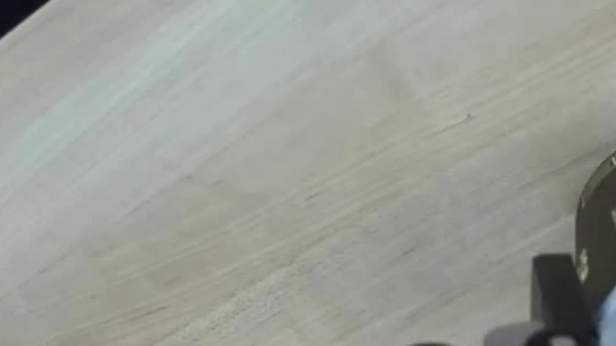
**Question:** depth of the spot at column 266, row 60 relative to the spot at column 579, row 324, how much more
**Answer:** 14.3 centimetres

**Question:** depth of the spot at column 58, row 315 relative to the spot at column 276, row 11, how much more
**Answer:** 5.3 centimetres

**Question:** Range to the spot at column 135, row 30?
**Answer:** 28.1 centimetres

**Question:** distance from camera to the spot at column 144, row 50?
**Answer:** 28.2 centimetres

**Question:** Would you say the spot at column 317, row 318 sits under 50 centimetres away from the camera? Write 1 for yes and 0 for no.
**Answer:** 1

